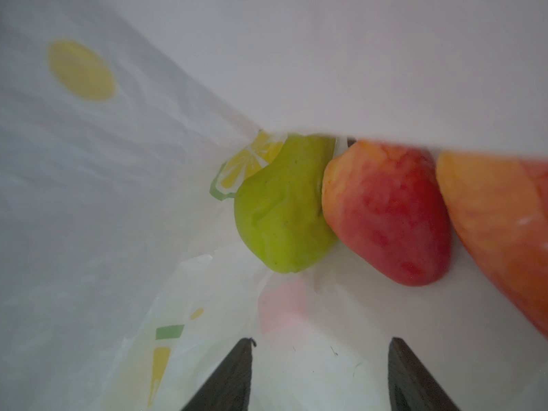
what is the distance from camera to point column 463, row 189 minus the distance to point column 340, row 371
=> -5.4 cm
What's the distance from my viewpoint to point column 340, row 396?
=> 12.9 cm
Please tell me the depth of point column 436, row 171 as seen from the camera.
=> 9.2 cm
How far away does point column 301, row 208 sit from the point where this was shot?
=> 12.1 cm
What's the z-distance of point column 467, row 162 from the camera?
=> 7.6 cm
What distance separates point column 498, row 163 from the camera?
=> 6.7 cm
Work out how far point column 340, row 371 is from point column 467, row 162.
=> 12.3 cm
